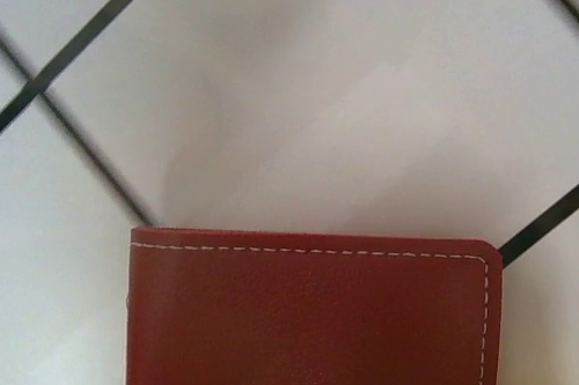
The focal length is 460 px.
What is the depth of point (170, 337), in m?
0.090
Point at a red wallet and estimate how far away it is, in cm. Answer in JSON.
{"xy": [353, 345], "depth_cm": 8.9}
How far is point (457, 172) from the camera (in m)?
0.098
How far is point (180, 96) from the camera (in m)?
0.104
